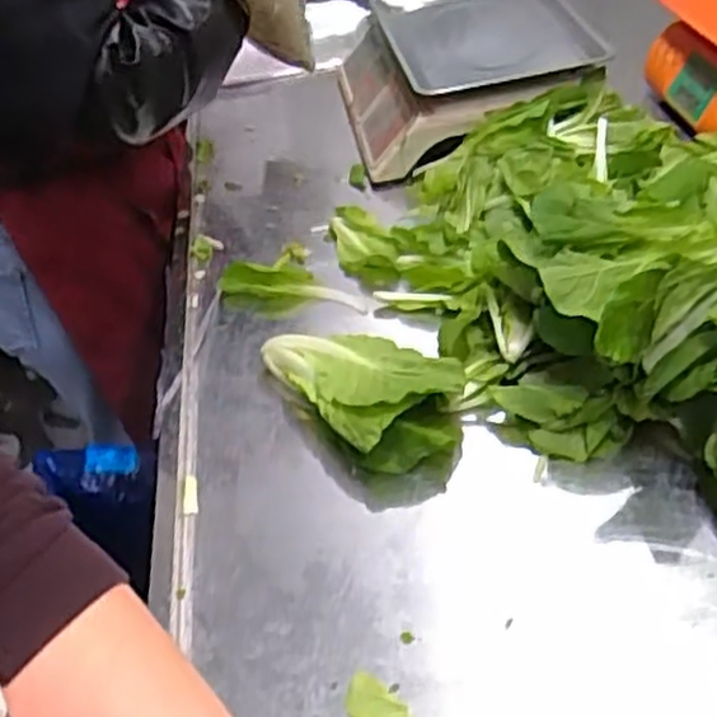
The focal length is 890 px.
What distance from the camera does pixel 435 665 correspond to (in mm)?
637

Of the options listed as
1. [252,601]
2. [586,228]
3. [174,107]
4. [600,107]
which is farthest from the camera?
[600,107]

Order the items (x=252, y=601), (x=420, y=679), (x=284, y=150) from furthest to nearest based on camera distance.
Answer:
(x=284, y=150) → (x=252, y=601) → (x=420, y=679)

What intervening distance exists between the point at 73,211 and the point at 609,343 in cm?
66.9

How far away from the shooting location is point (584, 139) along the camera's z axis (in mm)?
1020

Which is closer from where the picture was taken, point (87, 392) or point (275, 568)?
point (275, 568)

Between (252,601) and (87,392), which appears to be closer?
(252,601)

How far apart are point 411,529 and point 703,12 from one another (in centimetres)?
82.1

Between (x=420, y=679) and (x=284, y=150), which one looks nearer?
(x=420, y=679)

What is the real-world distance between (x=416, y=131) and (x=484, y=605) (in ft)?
1.969

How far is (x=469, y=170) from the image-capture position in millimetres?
1046

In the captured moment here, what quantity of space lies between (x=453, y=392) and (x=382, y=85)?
1.779 feet

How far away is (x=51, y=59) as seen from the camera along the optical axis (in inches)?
33.17

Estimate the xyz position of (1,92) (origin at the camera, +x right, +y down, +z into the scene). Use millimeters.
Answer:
(-358, -267, 886)

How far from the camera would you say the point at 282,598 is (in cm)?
69.4

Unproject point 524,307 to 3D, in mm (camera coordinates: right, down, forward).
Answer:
(153, -48, 822)

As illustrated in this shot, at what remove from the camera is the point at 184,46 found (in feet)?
2.850

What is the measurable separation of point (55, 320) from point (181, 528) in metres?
0.458

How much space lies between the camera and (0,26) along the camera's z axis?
0.830m

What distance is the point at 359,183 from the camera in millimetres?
1117

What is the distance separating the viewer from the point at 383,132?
1152mm

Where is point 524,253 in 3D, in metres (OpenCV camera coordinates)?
(0.148, -0.094, 0.795)

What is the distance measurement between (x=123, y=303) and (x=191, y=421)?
13.04 inches
